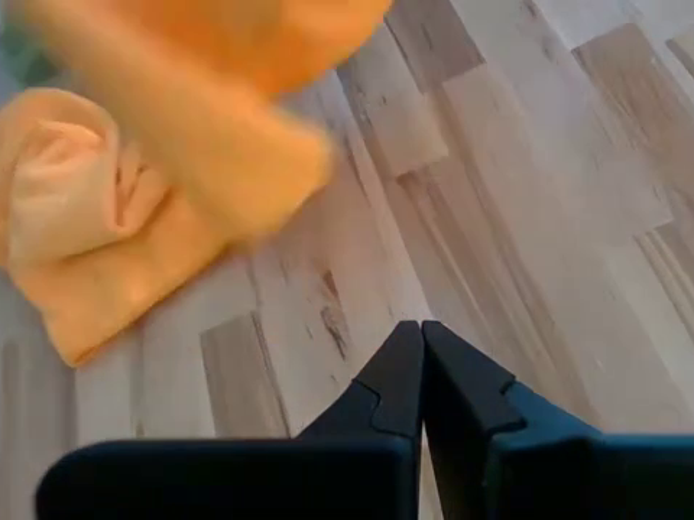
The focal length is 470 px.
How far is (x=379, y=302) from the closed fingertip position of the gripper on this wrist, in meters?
0.14

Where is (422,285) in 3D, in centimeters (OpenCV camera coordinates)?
(4.1, 1.3, 24.7)

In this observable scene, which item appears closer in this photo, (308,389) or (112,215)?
(308,389)

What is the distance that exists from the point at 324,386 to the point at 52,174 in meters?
0.24

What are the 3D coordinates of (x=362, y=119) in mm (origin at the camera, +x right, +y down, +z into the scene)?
(10, -90, 299)

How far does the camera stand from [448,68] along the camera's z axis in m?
0.29

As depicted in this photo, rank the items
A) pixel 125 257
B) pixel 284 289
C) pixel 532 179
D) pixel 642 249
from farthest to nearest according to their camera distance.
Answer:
1. pixel 125 257
2. pixel 284 289
3. pixel 532 179
4. pixel 642 249

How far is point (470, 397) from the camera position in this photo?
2.66 inches

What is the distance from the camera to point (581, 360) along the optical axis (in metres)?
0.21

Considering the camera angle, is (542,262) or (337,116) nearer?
(542,262)

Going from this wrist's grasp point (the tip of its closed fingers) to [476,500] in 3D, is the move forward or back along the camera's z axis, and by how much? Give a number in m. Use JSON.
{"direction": "back", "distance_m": 0.044}

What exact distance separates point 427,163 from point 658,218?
0.405 ft

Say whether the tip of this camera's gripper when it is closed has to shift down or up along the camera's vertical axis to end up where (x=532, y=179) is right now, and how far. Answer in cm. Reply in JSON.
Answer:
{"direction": "up", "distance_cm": 6.2}

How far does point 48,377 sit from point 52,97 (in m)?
0.21

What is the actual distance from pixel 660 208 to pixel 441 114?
0.427ft

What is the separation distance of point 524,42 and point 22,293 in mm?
376

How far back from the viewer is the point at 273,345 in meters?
0.26

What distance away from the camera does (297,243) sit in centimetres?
28.2

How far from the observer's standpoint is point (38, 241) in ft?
0.96

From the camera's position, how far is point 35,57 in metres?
0.43

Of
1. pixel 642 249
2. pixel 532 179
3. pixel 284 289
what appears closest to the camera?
pixel 642 249

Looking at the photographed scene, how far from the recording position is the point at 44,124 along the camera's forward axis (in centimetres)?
34.6

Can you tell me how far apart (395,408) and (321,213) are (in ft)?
0.74

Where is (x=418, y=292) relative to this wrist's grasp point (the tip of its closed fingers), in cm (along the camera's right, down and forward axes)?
(2.0, -0.2, 13.9)

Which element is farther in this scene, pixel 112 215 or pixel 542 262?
pixel 112 215

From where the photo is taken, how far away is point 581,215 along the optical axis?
0.758 ft

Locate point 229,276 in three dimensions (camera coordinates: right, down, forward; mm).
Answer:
(-71, 10, 291)
